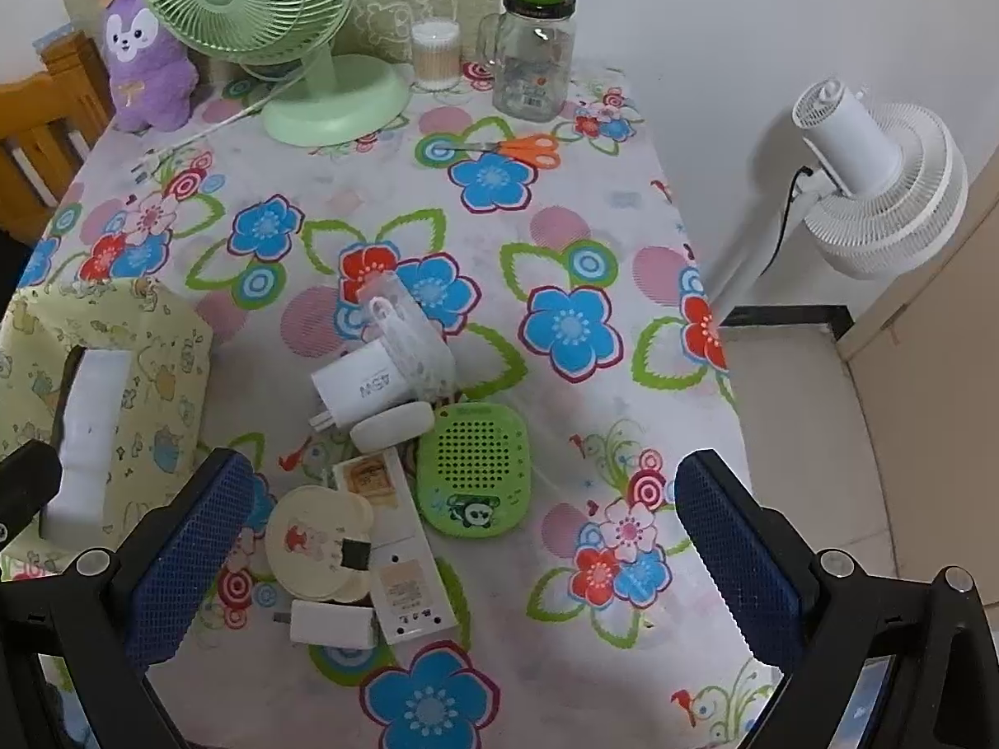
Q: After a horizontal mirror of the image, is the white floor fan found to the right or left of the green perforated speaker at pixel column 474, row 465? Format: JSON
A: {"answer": "left"}
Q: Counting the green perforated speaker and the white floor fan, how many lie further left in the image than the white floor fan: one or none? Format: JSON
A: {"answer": "one"}
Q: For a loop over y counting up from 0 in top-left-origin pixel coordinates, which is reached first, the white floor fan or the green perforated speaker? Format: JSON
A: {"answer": "the white floor fan"}
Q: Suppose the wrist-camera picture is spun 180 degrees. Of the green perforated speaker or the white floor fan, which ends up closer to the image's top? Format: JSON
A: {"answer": "the green perforated speaker"}
